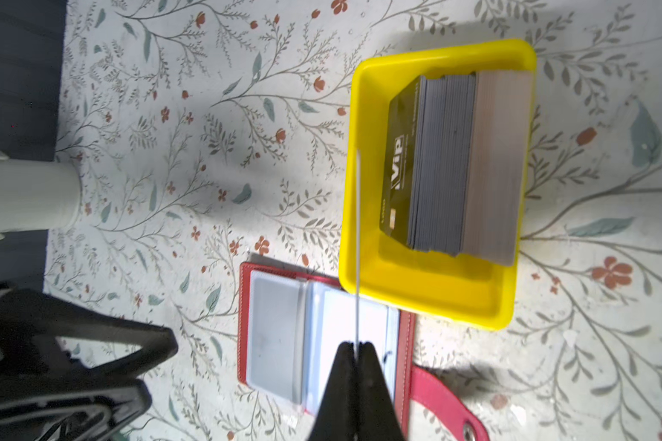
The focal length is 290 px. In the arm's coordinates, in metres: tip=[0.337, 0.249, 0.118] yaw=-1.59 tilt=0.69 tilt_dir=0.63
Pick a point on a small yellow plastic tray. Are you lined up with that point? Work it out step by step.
Small yellow plastic tray: pixel (462, 288)
Spot straight below the gripper: (417, 305)
Gap right in the picture ≈ 0.020 m
Gap up in the picture ≈ 0.006 m
Picture right, in the arm's axes = (cos(yaw), sin(yaw)) = (cos(-1.59), sin(-1.59)) = (-0.019, -1.000)
Picture up, in the arm's axes = (-sin(yaw), cos(yaw)) = (1.000, -0.019)
Move = gap right × picture right + gap up × picture up = 0.020 × (-0.019, -1.000) + 0.006 × (1.000, -0.019) = (0.006, -0.020) m
New position = tip + move = (0.337, 0.249) + (0.006, -0.020) = (0.343, 0.229) m
Distance to move = √(0.006² + (-0.020)²) = 0.021 m
Lined up (within 0.02 m)? 0.021 ≥ 0.02, so no
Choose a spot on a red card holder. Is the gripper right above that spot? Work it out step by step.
Red card holder: pixel (419, 386)
Spot straight below the gripper: (417, 305)
Gap right in the picture ≈ -0.010 m
Gap up in the picture ≈ -0.059 m
Picture right, in the arm's axes = (cos(yaw), sin(yaw)) = (cos(-1.59), sin(-1.59)) = (-0.019, -1.000)
Picture up, in the arm's axes = (-sin(yaw), cos(yaw)) = (1.000, -0.019)
Move = gap right × picture right + gap up × picture up = -0.010 × (-0.019, -1.000) + (-0.059) × (1.000, -0.019) = (-0.059, 0.011) m
New position = tip + move = (0.337, 0.249) + (-0.059, 0.011) = (0.278, 0.260) m
Distance to move = √((-0.059)² + 0.011²) = 0.060 m
Lined up (within 0.02 m)? 0.060 ≥ 0.02, so no
